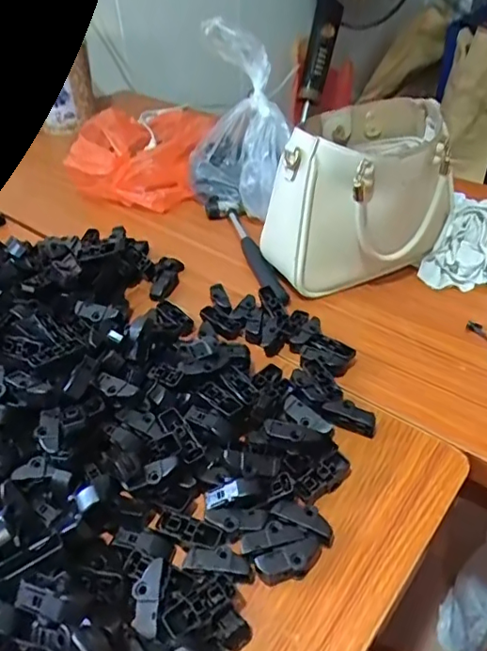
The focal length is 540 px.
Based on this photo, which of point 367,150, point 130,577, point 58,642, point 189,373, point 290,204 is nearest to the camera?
point 58,642

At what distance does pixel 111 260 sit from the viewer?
0.59 m

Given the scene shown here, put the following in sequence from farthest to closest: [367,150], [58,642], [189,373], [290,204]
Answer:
[367,150] > [290,204] > [189,373] > [58,642]

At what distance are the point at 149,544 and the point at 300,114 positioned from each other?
4.472 feet

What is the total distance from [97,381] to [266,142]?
399 mm

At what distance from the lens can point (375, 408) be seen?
1.600ft

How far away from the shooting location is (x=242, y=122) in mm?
733

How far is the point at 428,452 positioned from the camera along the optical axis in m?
0.45

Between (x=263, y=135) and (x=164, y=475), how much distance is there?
0.47 meters

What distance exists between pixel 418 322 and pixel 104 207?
18.43 inches

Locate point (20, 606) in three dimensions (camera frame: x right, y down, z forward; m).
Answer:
(-0.130, 0.163, 0.315)

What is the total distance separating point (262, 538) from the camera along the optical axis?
0.38 metres

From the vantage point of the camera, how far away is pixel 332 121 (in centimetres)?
60.8

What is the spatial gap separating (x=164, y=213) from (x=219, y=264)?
14.5 cm

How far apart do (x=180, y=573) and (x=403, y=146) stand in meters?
0.49

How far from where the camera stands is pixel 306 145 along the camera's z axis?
52.5 cm

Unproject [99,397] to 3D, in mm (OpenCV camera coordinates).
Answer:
(-118, 59, 441)

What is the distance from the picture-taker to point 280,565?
366 mm

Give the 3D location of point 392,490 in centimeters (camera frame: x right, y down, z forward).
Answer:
(11.8, 13.1, 42.9)

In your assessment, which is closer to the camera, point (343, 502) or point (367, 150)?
point (343, 502)

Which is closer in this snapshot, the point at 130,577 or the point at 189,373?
the point at 130,577

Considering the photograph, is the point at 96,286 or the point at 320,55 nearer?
the point at 96,286

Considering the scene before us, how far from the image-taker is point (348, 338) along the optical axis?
1.828 ft
